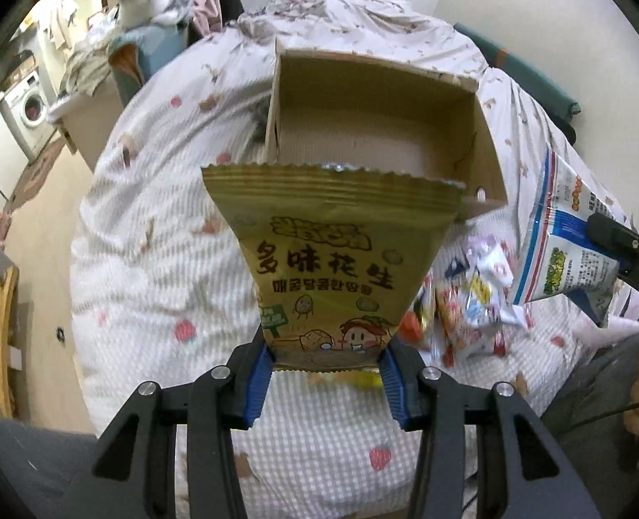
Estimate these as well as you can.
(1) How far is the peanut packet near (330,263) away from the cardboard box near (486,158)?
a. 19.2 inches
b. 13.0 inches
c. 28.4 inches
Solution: b
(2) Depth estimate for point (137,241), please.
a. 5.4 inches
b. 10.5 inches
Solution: b
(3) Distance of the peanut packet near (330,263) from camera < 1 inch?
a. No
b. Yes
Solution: a
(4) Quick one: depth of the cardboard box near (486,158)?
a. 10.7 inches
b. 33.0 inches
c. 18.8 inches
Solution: a
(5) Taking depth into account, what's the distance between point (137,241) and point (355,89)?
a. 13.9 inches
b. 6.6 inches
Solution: a
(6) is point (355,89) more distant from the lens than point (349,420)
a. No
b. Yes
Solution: b
